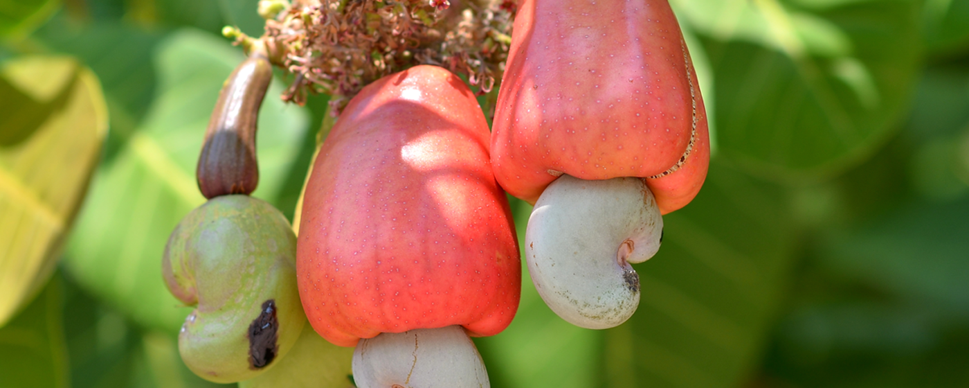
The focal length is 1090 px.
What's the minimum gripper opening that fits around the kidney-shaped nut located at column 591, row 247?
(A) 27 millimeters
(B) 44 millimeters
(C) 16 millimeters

A

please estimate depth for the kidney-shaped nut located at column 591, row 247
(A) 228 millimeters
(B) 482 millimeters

A

